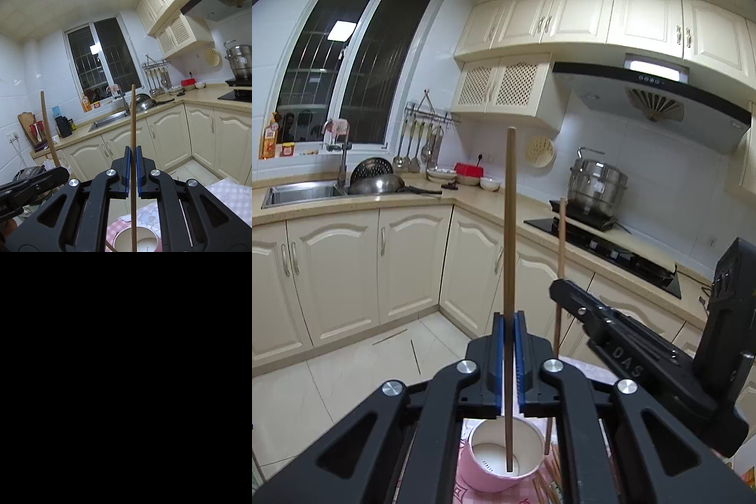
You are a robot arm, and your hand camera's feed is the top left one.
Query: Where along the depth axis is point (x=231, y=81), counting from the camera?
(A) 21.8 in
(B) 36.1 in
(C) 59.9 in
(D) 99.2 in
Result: (A) 21.8 in
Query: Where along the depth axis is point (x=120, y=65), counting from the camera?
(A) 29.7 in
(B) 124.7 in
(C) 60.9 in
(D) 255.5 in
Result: (C) 60.9 in
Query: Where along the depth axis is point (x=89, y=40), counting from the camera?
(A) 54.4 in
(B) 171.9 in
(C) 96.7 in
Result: (A) 54.4 in
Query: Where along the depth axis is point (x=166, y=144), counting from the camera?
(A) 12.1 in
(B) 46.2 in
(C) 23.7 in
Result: (B) 46.2 in
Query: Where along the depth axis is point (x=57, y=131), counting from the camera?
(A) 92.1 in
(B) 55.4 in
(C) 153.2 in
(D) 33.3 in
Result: (B) 55.4 in
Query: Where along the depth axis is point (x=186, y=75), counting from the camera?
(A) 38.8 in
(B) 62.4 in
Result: (B) 62.4 in
